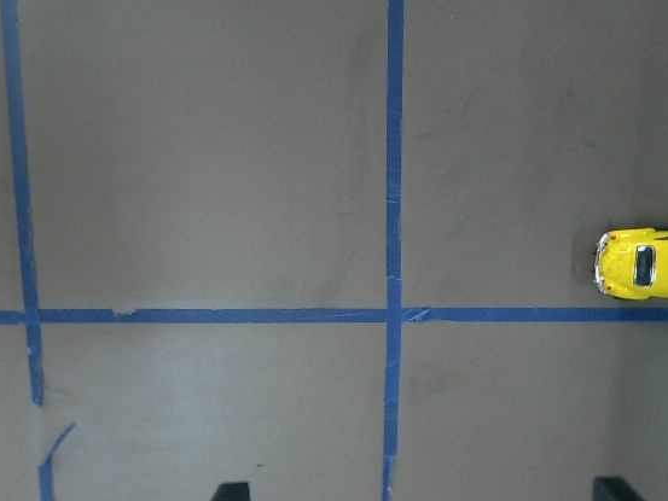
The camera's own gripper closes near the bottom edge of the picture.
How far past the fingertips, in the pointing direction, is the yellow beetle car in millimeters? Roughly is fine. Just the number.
198
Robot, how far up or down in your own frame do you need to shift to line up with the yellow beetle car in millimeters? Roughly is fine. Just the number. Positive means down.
-56
